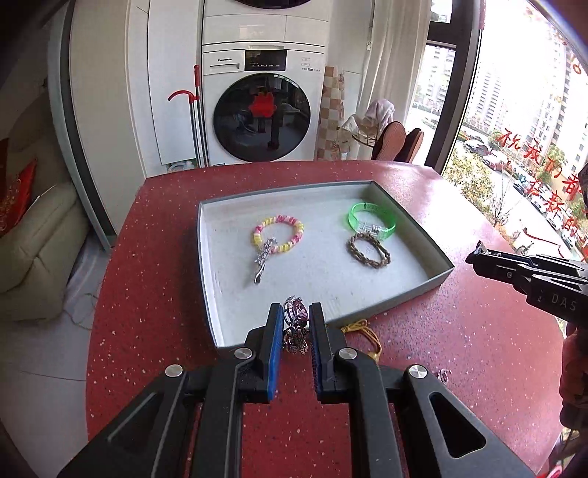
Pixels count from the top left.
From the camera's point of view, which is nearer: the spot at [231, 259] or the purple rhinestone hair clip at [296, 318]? purple rhinestone hair clip at [296, 318]
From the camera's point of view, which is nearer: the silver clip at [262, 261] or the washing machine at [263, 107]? silver clip
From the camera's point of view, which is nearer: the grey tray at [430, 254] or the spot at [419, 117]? grey tray at [430, 254]
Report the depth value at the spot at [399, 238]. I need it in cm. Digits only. 31.8
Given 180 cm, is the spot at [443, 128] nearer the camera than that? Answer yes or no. Yes
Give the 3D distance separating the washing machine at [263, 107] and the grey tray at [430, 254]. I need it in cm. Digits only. 103.1
